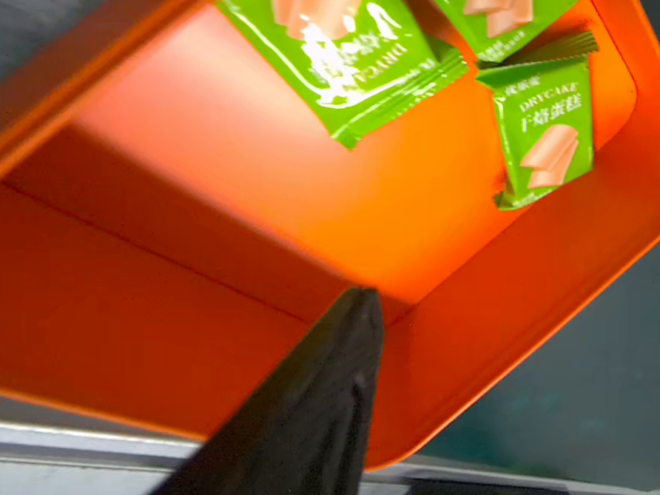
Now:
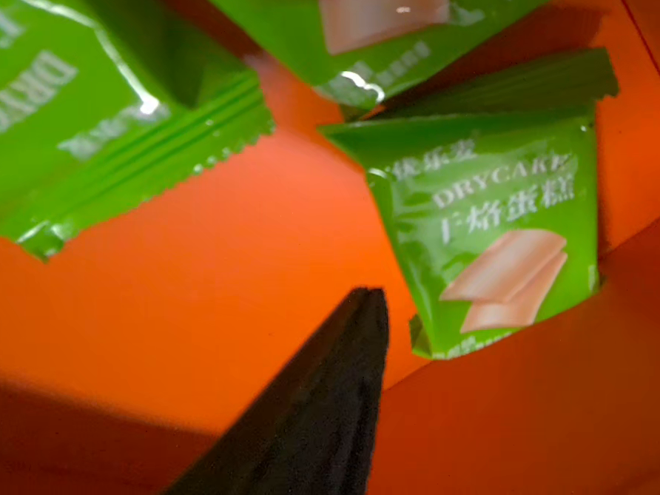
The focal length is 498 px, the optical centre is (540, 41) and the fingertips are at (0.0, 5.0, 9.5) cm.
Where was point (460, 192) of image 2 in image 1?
[531, 103]
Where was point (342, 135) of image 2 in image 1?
[485, 76]
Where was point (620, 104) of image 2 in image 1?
[599, 56]
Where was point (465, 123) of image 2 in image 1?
[534, 67]
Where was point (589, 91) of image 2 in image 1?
[586, 49]
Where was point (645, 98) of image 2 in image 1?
[609, 55]
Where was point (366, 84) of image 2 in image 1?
[500, 50]
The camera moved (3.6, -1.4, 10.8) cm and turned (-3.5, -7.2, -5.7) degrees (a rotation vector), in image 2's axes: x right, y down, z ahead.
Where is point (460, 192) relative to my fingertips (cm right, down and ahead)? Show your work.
Match in image 1: (531, 103)
Lens distortion: small
Corrected for the turn = (531, 103) rotated by (3.5, 7.2, 5.7) degrees = (589, 74)
Shift in x = 589 - 460 = 129 px
Pixels from centre = 589 - 540 = 49 px
Depth = (focal length × move right - pixels from centre × move ahead) / shift = (498 × 3.6 - 49 × 10.8) / 129 = (1792.8 - 529.2) / 129 = 1263.6 / 129 = 9.8 cm
Right of the camera ≈ -1.6 cm
Down from the camera ≈ 2.8 cm
From the fingertips = (right, down, depth) - fingertips = (-1.6, 2.8, 9.8) - (0.0, 5.0, 9.5) = (-1.6, -2.2, 0.3) cm
If I closed now, would that point be between the fingertips? no
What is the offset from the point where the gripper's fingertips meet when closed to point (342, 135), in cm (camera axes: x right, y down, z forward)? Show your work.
Match in image 1: (485, 76)
Lens distortion: small
Corrected for the turn = (485, 76) rotated by (3.5, 7.2, 5.7) degrees = (546, 43)
Shift in x = 546 - 342 = 204 px
Pixels from centre = 546 - 540 = 6 px
Depth = (focal length × move right - pixels from centre × move ahead) / shift = (498 × 3.6 - 6 × 10.8) / 204 = (1792.8 - 64.8) / 204 = 1728 / 204 = 8.5 cm
Right of the camera = (x - centre x) × depth / focal length = (342 - 540) × 8.5 / 498 = -3.4 cm
Down from the camera = (y - centre y) × depth / focal length = (135 - 41) × 8.5 / 498 = 1.6 cm
From the fingertips = (right, down, depth) - fingertips = (-3.4, 1.6, 8.5) - (0.0, 5.0, 9.5) = (-3.4, -3.4, -1.0) cm
If I closed now, would that point be between the fingertips? no
